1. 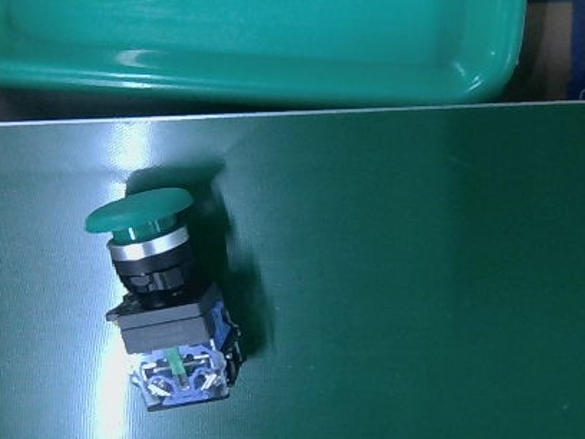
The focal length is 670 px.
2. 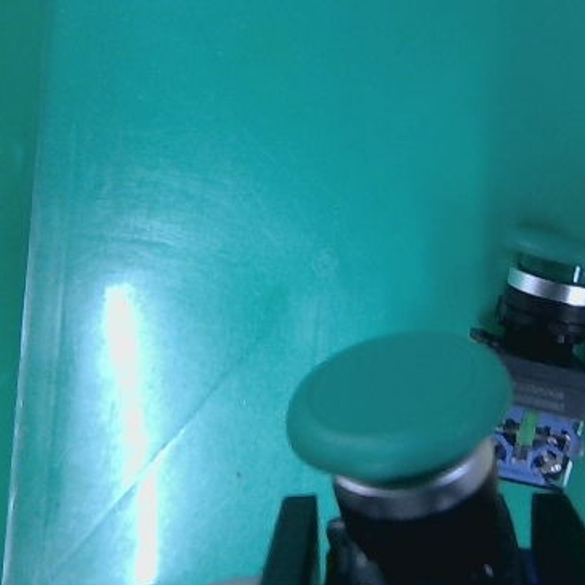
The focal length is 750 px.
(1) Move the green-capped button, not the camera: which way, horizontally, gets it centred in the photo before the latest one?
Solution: right
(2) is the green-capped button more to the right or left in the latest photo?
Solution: right
